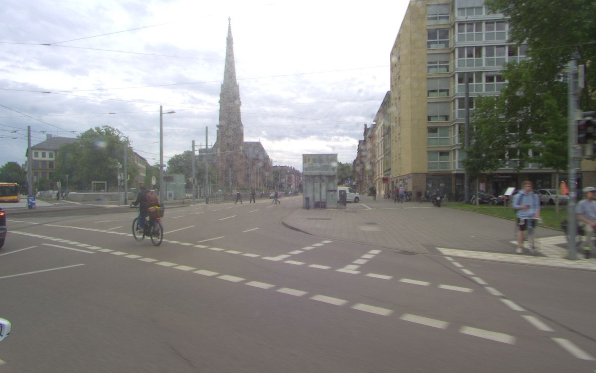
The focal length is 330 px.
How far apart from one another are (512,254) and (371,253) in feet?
11.7

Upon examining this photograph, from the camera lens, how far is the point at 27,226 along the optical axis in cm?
1555

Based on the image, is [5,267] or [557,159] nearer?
[5,267]

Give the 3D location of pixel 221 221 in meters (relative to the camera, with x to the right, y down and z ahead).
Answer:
(-3.91, 1.73, 17.31)

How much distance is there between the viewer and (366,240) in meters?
11.1

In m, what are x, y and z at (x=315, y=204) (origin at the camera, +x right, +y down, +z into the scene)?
(1.57, 1.57, 30.29)

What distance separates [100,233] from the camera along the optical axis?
1221cm

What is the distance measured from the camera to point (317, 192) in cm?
3046

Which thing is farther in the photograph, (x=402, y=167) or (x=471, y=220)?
(x=402, y=167)

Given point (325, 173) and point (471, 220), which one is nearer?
point (471, 220)

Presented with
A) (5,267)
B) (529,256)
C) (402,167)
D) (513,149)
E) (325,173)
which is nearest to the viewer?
(5,267)

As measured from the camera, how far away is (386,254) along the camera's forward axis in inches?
341

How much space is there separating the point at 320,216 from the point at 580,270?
13189mm

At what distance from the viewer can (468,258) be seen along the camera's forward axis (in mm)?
8165

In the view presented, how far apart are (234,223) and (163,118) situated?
19.4 m

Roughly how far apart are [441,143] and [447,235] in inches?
1173

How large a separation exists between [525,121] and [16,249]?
115 feet

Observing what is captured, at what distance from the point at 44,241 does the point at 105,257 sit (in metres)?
4.10

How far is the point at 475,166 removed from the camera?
2486 centimetres

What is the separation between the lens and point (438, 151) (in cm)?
3828

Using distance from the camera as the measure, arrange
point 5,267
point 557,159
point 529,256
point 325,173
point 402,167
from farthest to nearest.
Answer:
point 402,167
point 325,173
point 557,159
point 529,256
point 5,267

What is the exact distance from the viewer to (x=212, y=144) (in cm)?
3817

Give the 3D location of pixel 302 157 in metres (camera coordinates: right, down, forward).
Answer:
(0.39, -2.29, 27.45)
